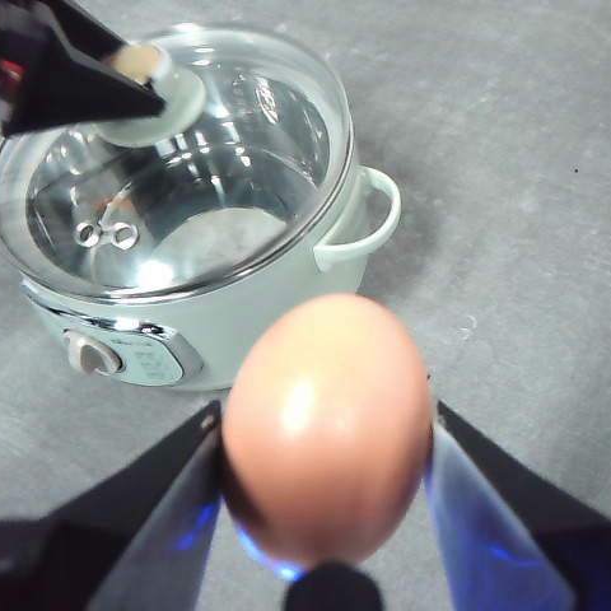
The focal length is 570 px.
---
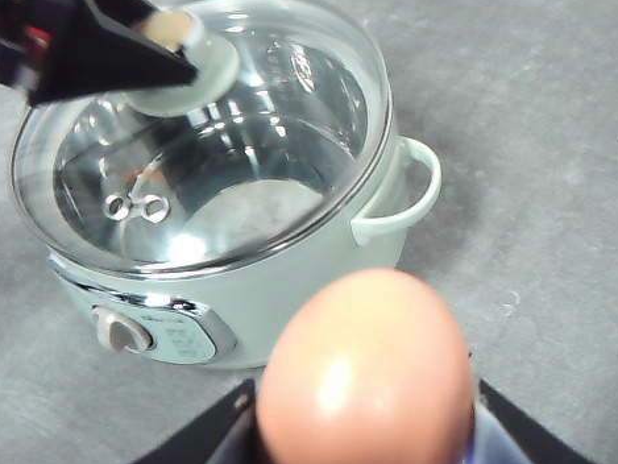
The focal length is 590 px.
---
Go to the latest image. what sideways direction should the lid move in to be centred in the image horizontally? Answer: right
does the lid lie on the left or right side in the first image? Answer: left
